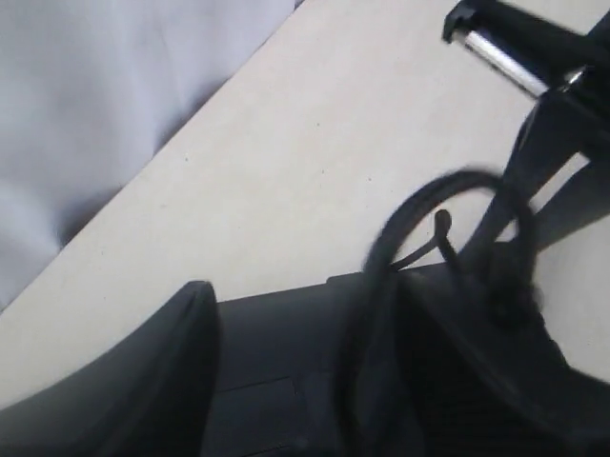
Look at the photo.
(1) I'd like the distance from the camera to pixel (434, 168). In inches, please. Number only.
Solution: 19.1
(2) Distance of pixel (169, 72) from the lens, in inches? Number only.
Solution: 18.1
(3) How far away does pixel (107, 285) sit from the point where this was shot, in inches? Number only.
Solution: 15.7
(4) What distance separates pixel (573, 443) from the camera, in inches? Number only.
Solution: 1.9
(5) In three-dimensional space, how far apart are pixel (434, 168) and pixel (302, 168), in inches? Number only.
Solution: 5.3
